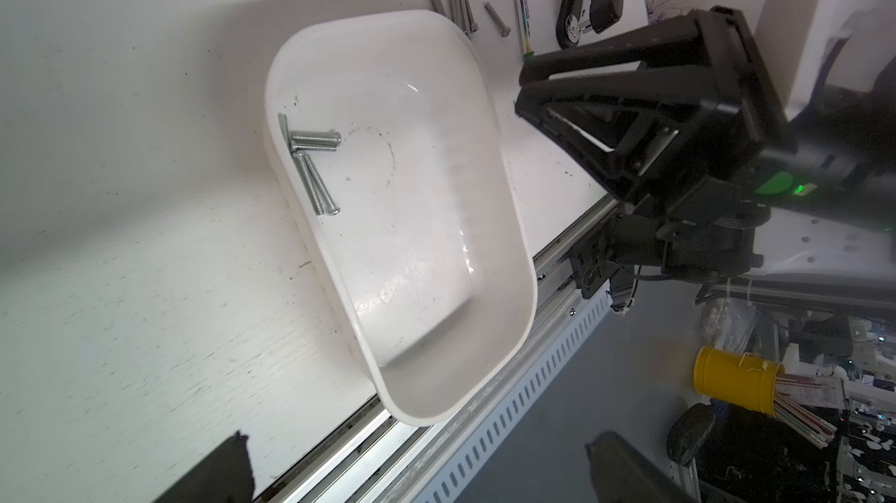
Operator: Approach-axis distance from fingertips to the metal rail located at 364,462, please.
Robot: 0.120 m in the pointing direction.
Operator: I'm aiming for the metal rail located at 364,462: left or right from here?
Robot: The answer is left.
